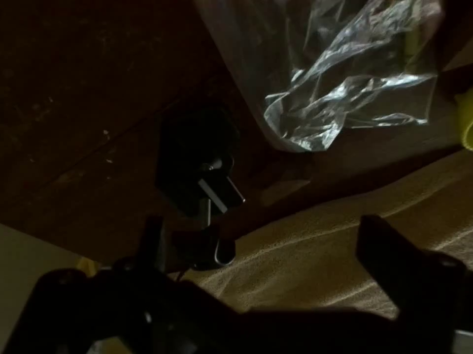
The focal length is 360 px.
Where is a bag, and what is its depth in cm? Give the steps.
Location: (336, 88)
Edges: (232, 76), (437, 76)
Size in pixels = 437 - 232 = 205 px
Real size ≈ 13.3 cm
Distance from the camera = focal length × real size / size in pixels = 360 × 13.3 / 205 = 23.4 cm
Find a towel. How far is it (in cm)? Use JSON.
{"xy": [286, 265], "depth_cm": 49.5}
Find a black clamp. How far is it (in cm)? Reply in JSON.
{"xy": [193, 147], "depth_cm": 27.6}
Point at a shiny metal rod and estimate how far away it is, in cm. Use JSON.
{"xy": [205, 212], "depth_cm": 24.7}
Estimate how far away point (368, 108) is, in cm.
25.8
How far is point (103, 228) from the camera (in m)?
0.44
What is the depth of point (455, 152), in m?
0.32
